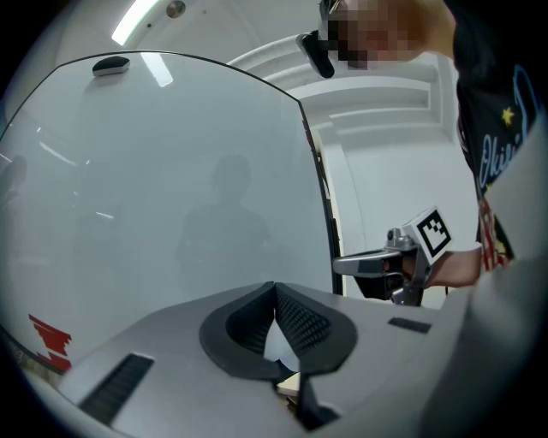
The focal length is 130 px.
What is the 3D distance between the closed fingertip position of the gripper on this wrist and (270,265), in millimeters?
131

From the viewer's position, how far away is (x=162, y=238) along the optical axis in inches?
5.91

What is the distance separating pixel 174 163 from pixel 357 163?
834 mm

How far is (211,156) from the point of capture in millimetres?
216

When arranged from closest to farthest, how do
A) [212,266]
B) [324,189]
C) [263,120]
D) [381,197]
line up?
[212,266] < [263,120] < [324,189] < [381,197]

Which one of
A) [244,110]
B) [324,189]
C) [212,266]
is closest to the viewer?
[212,266]

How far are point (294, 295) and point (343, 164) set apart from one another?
0.76 meters

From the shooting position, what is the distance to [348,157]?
0.67 metres

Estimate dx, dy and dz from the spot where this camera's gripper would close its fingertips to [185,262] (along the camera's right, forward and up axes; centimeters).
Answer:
(-13.6, 5.1, -1.0)

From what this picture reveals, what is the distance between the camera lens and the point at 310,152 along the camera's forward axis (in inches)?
15.94

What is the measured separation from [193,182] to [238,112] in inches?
9.32

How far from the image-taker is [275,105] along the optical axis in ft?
1.22

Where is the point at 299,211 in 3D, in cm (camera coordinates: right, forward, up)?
(6.2, 30.8, 1.7)

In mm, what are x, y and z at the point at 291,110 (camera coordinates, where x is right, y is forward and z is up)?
(71, 419, 426)

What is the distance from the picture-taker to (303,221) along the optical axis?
0.31m

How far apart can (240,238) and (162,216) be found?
0.13 meters

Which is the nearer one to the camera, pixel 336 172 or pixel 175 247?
pixel 175 247

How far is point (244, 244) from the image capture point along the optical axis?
8.57 inches

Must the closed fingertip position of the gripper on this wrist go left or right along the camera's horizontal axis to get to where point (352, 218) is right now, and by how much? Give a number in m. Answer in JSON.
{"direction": "right", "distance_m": 0.381}

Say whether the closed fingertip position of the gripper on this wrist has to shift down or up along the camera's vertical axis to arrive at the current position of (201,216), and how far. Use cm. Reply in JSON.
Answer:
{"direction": "up", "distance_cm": 5.6}

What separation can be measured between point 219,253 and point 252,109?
1.278 feet

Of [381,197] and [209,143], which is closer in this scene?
[209,143]

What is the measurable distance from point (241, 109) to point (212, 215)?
30.5cm

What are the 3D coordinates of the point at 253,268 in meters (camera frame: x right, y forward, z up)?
(-0.036, 0.216, -0.087)

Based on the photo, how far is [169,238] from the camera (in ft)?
0.51

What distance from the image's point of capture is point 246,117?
28.4 cm

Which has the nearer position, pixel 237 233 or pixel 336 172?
pixel 237 233
